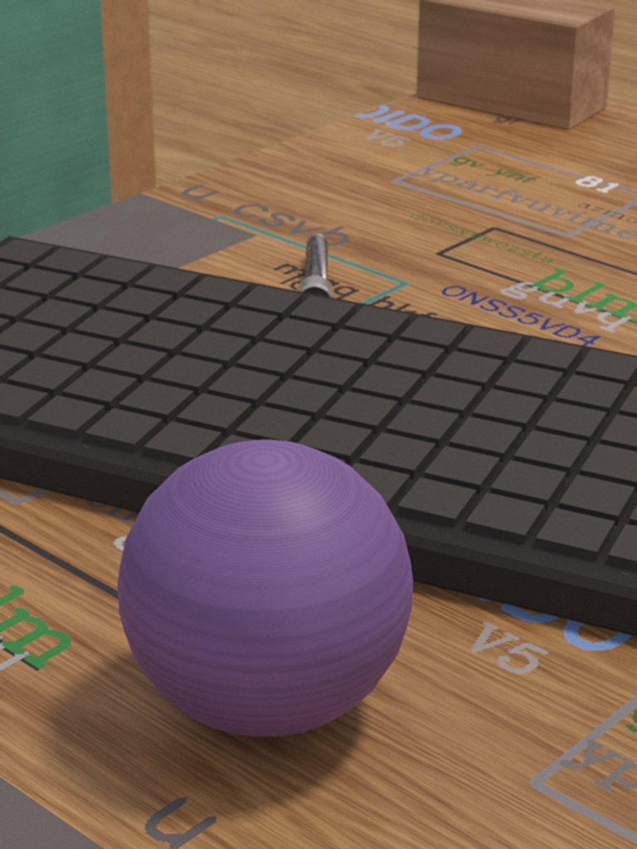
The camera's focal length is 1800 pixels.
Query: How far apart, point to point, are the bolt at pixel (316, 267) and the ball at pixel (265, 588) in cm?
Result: 26.6
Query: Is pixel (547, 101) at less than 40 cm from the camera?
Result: no
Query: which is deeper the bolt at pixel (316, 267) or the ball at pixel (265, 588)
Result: bolt
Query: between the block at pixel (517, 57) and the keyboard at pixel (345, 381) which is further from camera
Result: block
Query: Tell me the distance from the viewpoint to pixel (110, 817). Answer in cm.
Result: 38.9
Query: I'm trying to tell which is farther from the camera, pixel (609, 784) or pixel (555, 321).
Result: pixel (555, 321)
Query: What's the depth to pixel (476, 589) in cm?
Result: 46.0
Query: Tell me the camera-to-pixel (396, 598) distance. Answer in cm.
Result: 39.1
